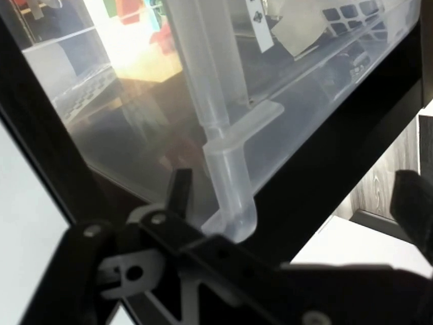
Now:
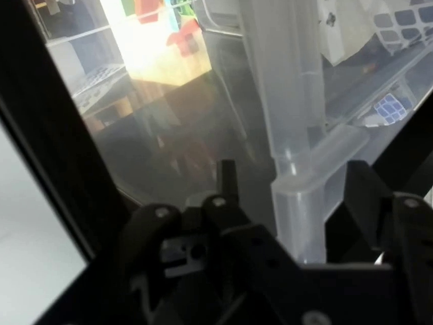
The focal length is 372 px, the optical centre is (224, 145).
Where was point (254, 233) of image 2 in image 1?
on the gripper
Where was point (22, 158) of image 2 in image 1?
[3, 127]
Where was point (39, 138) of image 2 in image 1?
[15, 112]
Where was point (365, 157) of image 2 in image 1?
[296, 131]
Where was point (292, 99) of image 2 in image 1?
[213, 80]
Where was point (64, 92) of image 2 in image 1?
[32, 79]
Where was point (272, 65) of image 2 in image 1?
[194, 55]
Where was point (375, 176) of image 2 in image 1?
moved
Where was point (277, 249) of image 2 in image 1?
on the gripper
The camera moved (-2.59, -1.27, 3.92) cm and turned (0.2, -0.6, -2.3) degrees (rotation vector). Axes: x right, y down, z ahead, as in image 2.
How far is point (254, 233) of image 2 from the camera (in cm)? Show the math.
Match in image 1: it moves with the camera, so can't triangulate
Estimated depth ≈ 10.0 cm
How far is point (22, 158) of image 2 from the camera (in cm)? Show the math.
Match in image 1: (3, 127)
Lens distortion: small
With the camera's turn undone = (3, 127) rotated by (-0.2, 0.6, 2.3) degrees = (9, 120)
Parallax in y = 120 - 158 = -38 px
Pixels from centre = 120 - 145 = -25 px
Depth = (focal length · move down - pixels from centre · move ahead) / parallax = (372 · (-1.27) - (-25) · 3.92) / (-38) = (-472.44 - (-98)) / (-38) = -374.44 / (-38) = 9.9 cm
